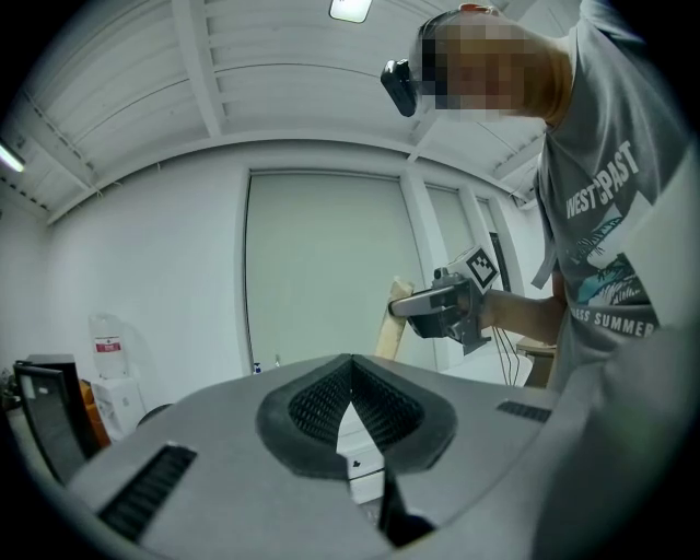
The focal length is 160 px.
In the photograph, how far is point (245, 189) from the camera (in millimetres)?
1190

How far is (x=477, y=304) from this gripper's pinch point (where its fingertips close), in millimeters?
219

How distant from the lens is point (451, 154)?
160.0cm

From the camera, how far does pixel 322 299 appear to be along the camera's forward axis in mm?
1238

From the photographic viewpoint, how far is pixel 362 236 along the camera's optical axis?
1437 millimetres

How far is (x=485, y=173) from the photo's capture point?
1.83 metres

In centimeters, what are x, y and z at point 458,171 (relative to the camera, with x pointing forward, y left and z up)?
(186.4, -154.5, 154.2)

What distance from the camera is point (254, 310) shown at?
1090 millimetres

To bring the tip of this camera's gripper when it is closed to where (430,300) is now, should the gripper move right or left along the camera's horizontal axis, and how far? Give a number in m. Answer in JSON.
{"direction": "right", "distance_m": 0.108}

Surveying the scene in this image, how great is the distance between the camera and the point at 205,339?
2.719ft

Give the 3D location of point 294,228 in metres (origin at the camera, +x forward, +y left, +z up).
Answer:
(1.290, 0.460, 0.420)

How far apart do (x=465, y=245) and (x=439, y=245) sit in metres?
0.69

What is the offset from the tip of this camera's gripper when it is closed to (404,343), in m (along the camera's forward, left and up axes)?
(1.240, -0.459, -0.517)

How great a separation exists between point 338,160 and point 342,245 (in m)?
0.86

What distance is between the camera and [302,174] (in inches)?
55.50

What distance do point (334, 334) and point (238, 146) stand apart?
190.3 centimetres

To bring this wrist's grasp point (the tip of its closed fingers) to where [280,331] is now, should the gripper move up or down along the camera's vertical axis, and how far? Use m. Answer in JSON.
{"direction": "down", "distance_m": 0.332}

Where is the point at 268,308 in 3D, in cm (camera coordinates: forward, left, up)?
(112.0, 59.8, -22.0)

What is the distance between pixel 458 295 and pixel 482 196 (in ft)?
10.34

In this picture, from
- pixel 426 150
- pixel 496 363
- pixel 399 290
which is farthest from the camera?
pixel 426 150

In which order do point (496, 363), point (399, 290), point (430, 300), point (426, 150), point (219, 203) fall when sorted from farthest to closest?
point (426, 150), point (496, 363), point (219, 203), point (399, 290), point (430, 300)

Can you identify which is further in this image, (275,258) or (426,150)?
(426,150)

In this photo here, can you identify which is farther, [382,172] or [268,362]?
[382,172]

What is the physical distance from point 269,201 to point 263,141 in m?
0.65

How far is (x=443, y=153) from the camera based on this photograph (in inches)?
62.70

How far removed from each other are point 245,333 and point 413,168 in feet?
7.43

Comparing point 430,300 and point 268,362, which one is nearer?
point 430,300
